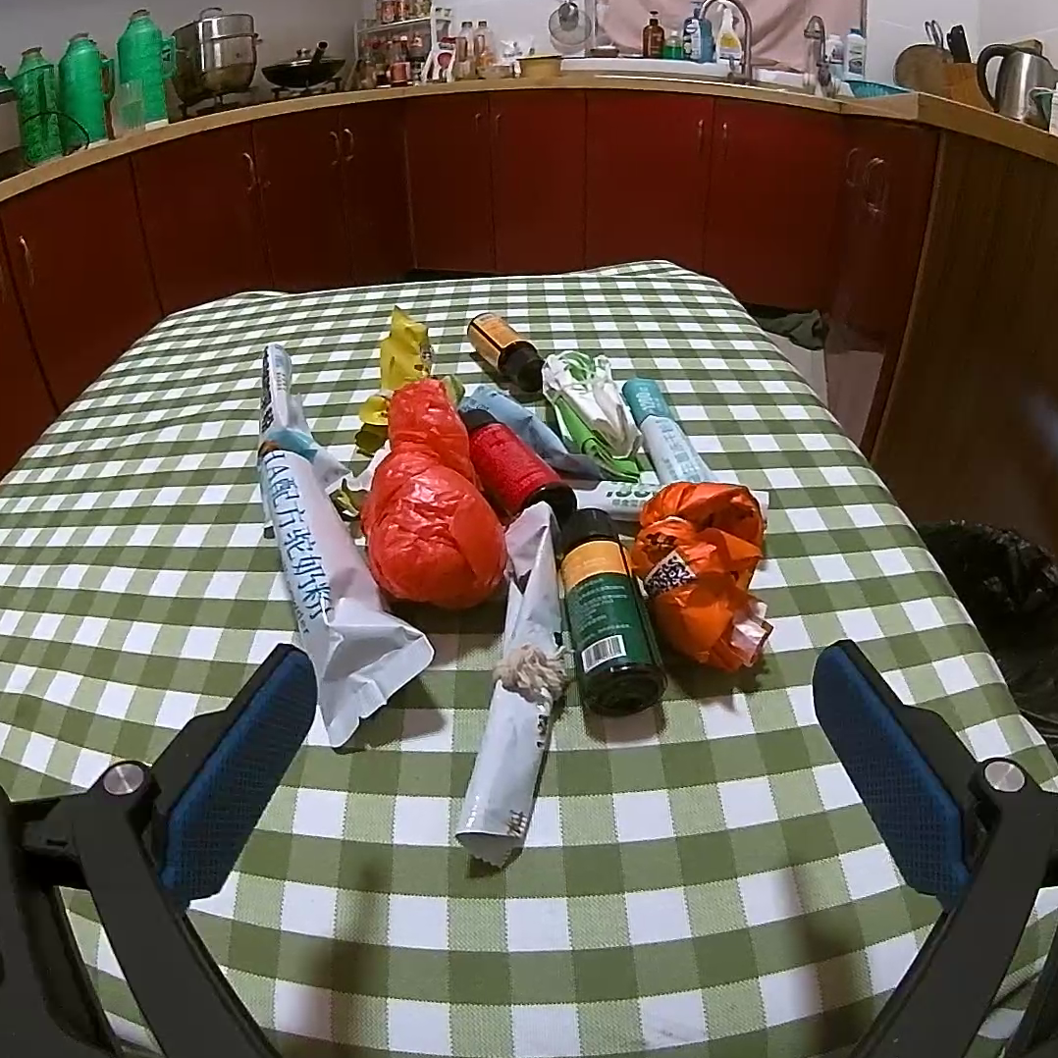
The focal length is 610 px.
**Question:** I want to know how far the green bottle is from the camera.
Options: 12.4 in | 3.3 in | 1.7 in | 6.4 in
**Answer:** 6.4 in

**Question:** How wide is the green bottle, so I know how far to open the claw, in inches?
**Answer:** 0.9 in

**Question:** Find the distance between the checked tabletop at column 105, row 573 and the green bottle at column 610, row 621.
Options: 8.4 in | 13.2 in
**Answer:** 8.4 in

